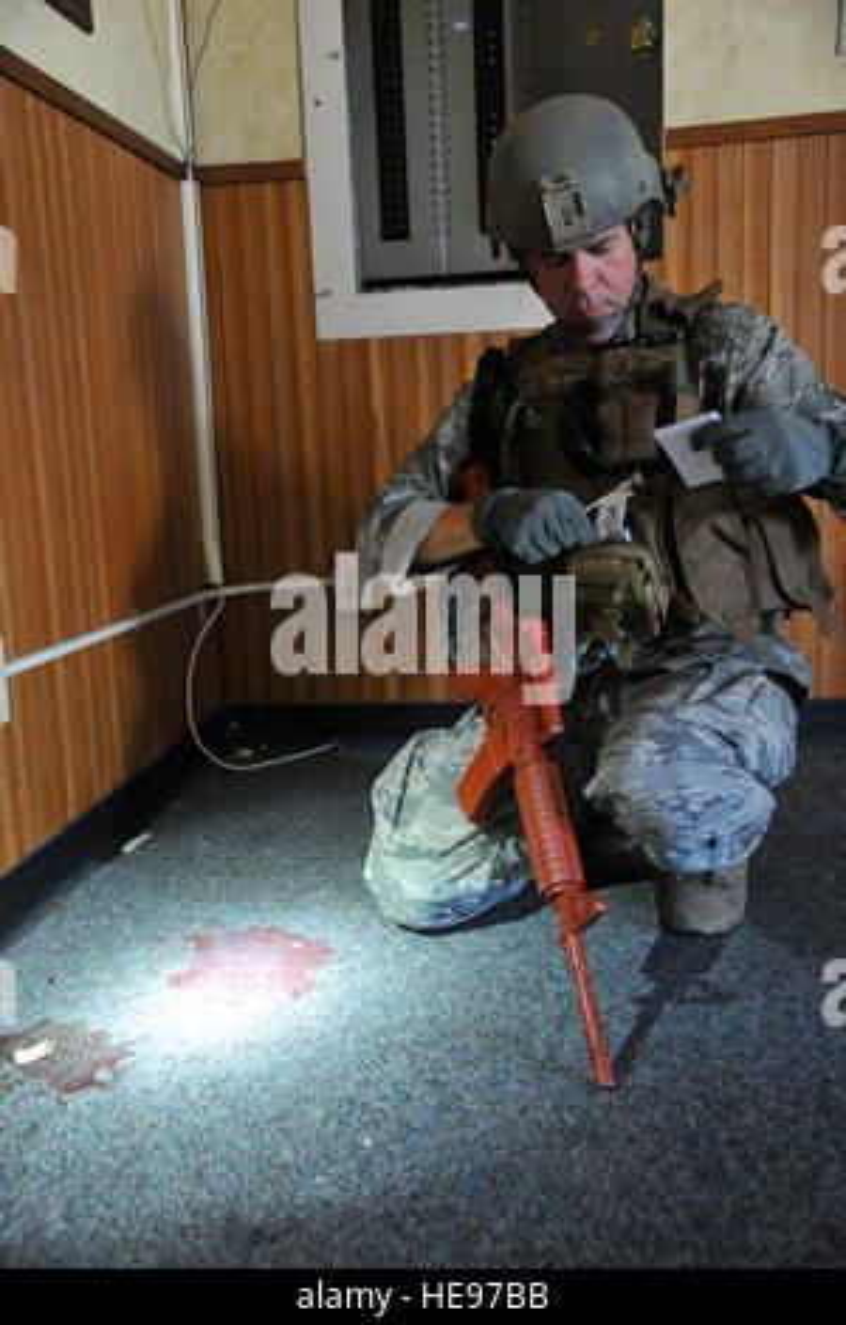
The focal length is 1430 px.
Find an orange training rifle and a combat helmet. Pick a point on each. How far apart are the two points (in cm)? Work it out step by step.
Orange training rifle: at (531, 776), depth ≈ 187.7 cm
Combat helmet: at (571, 176), depth ≈ 190.3 cm
Difference in the image plane ≈ 79.8 cm
Depth difference = 190.3 − 187.7 = 2.6 cm
Distance = √(difference in the image plane² + depth difference²) = √(79.8² + 2.6²) = 79.8 cm
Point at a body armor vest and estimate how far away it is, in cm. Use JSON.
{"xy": [664, 514], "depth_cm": 202.4}
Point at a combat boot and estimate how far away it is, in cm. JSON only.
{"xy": [700, 900], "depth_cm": 206.8}
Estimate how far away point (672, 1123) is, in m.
1.671
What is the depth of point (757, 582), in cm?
199.4
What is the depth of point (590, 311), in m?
1.996
